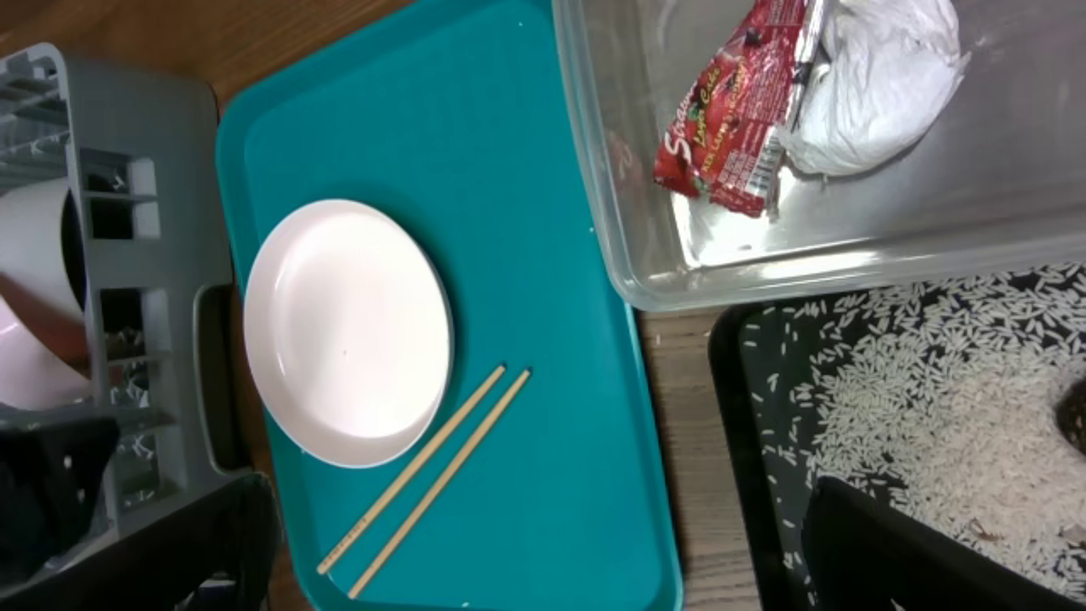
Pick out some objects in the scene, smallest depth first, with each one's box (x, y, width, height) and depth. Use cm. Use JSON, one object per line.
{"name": "white plastic bag", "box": [781, 0, 188, 177], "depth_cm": 22.0}
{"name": "brown round object", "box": [1055, 380, 31, 73], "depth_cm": 23.6}
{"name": "clear plastic bin", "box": [553, 0, 533, 311], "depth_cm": 24.4}
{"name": "white rice", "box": [794, 265, 292, 338], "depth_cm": 25.5}
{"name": "red snack packet", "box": [653, 0, 153, 217], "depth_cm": 27.0}
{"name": "pink bowl", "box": [0, 275, 92, 136], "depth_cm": 34.6}
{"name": "white cup", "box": [0, 178, 85, 146], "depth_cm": 34.9}
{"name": "teal tray", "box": [217, 0, 465, 611], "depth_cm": 35.9}
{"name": "gray dish rack", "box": [0, 44, 244, 538], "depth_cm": 39.1}
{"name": "white oval plate", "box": [244, 200, 207, 267], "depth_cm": 40.4}

